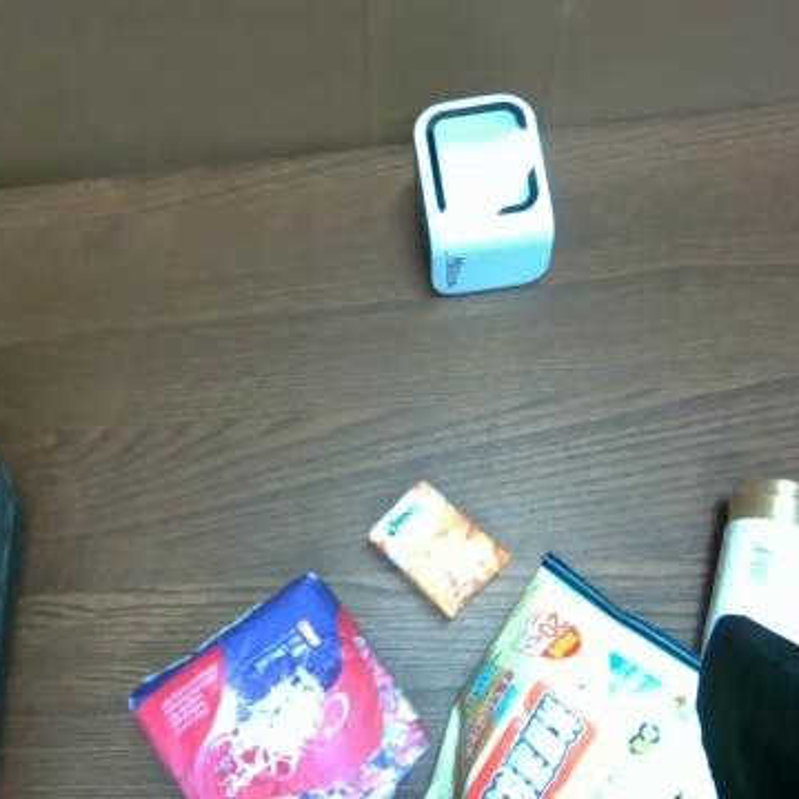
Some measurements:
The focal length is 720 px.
Quick one: depth of the pantene tube, in cm? Digits only. 41.9
how much further forward from the gripper tips to the small orange packet
I need it in cm. Digits only. 30.6
Can you confirm the pantene tube lies to the right of the end effector? Write 1 for yes and 0 for no. 1
Which direction, left or right, aligns the end effector with the small orange packet? right
